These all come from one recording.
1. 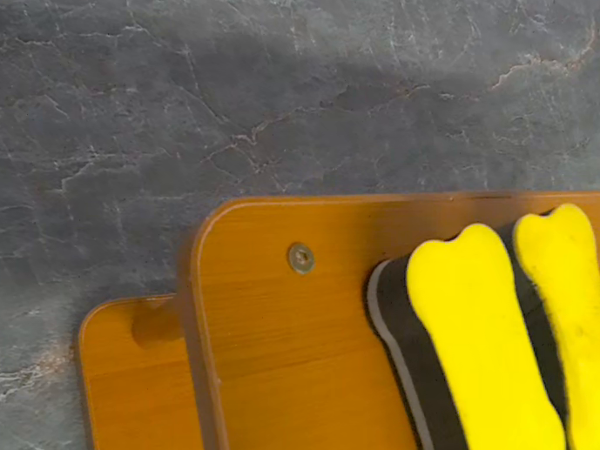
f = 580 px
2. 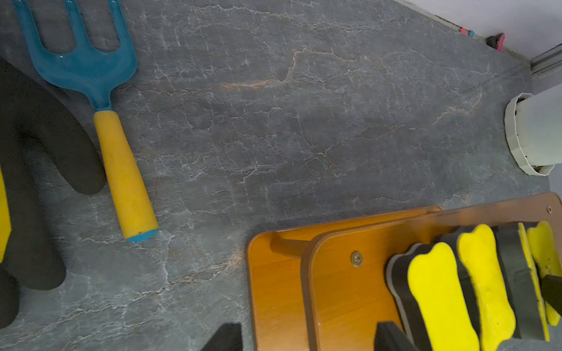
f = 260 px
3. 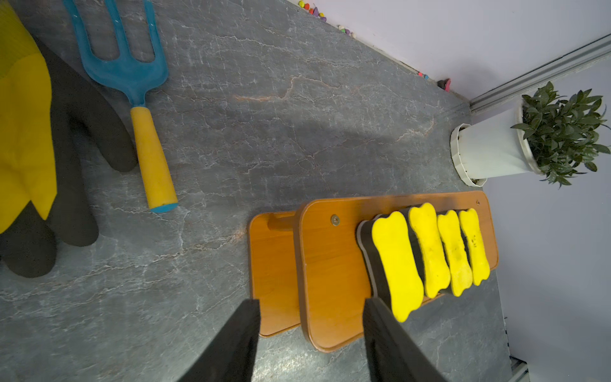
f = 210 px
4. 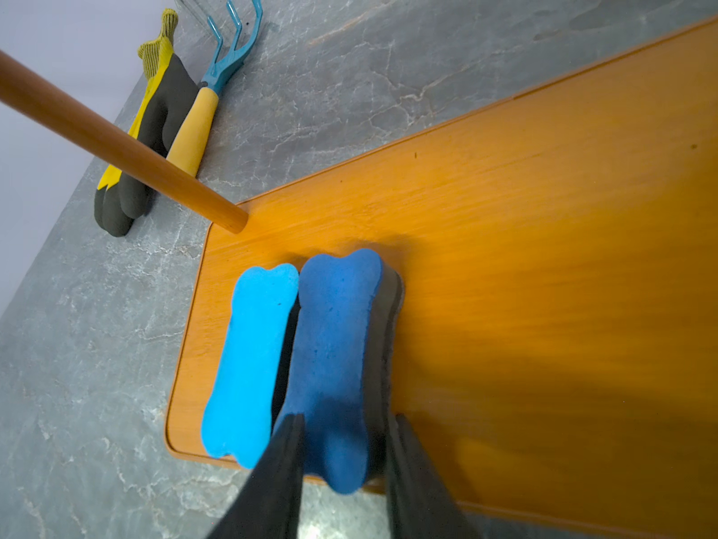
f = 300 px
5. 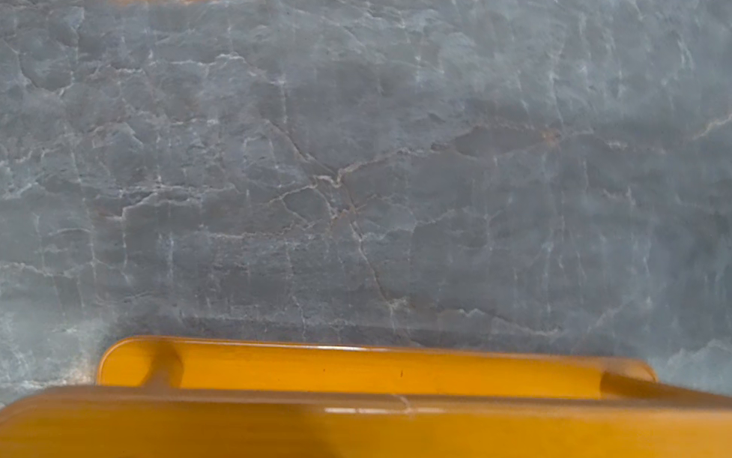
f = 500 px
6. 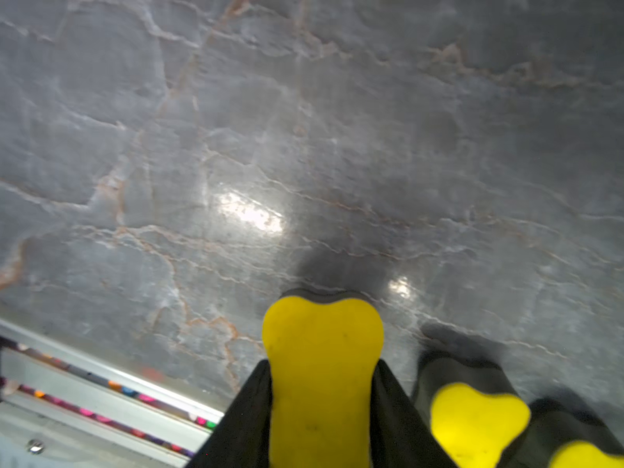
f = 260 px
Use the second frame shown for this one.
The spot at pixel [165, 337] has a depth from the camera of 22 cm.
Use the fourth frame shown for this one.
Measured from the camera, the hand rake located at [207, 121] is 26 cm away.
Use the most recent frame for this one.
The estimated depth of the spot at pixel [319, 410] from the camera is 8 cm.
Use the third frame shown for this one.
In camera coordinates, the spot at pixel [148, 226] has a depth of 22 cm.
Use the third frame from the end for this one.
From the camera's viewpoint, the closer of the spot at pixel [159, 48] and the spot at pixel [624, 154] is the spot at pixel [624, 154].
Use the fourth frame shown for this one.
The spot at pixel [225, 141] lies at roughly 25 cm from the camera.
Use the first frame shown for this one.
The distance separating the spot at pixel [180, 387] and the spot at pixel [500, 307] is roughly 16 cm.
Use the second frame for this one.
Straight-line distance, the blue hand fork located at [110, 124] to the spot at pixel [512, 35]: 74 cm.
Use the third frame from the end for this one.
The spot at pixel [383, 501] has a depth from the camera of 11 cm.
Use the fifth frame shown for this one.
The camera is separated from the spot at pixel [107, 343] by 21 cm.
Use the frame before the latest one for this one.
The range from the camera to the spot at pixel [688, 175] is 33 cm.
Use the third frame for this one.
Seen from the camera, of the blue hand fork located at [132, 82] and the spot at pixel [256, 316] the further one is the blue hand fork located at [132, 82].
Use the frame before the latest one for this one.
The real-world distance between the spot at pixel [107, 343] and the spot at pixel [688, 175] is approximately 33 cm.
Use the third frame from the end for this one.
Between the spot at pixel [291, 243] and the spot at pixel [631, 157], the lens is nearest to the spot at pixel [631, 157].
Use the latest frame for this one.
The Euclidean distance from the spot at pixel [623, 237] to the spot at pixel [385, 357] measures 10 cm.
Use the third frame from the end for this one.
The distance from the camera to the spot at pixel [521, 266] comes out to 11 cm.
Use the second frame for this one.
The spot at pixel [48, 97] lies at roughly 21 cm from the camera.
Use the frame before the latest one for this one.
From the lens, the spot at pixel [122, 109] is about 23 cm away.
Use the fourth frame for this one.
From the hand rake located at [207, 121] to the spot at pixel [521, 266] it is 27 cm.
